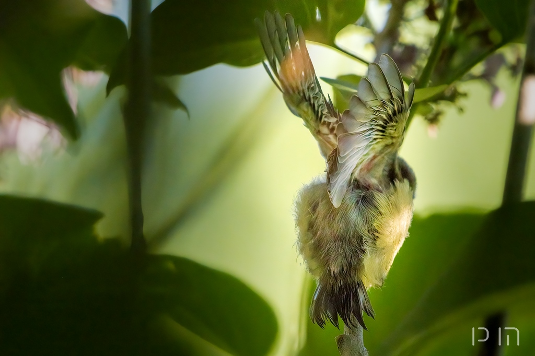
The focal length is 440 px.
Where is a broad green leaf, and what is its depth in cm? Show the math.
Location: (402, 279)
Opposite edges: (301, 354), (479, 215)
Span in pixels = sqrt((479 - 301)^2 + (354 - 215)^2) = 226 px
Real span ≈ 8.5 cm
Depth = focal length * real span / span in pixels = 440 * 8.5 / 226 = 16.5 cm
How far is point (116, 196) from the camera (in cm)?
13.4
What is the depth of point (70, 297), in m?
0.130
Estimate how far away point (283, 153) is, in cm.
14.8
